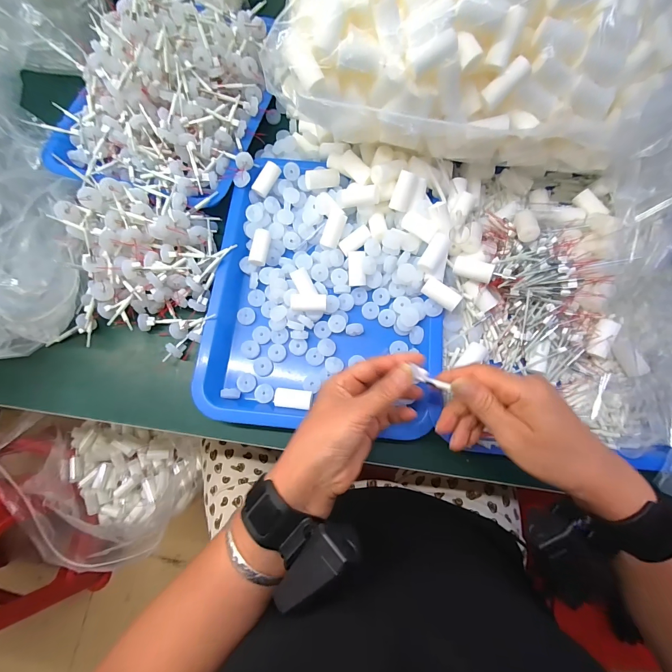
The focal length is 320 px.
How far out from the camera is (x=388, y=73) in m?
0.280

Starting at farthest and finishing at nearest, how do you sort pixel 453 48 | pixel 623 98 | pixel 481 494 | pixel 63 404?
pixel 481 494, pixel 63 404, pixel 623 98, pixel 453 48

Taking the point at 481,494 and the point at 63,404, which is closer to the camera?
the point at 63,404

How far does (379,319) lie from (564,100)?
27.4 cm

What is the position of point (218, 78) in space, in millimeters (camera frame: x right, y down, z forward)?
(-149, -327, 409)

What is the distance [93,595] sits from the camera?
3.105 feet

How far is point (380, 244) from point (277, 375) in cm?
19.5

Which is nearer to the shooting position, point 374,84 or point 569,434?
point 569,434

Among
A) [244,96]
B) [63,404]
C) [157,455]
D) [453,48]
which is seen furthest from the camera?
[157,455]

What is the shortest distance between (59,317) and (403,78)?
443mm

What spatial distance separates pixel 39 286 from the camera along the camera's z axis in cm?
35.2

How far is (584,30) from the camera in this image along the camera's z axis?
0.277 m

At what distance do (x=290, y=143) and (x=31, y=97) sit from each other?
1.220ft

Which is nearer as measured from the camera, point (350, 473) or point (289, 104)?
point (350, 473)

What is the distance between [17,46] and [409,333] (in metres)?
0.620

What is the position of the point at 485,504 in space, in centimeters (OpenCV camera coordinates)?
(22.5, 25.4, 48.5)

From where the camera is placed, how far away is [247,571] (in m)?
0.234

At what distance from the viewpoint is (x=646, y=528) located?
0.226 m

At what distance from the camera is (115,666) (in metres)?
0.226

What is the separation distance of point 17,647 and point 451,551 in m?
1.732

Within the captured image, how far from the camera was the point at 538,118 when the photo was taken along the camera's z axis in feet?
1.040

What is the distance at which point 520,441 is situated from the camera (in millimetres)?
233

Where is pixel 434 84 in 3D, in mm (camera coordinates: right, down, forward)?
(89, -227, 291)
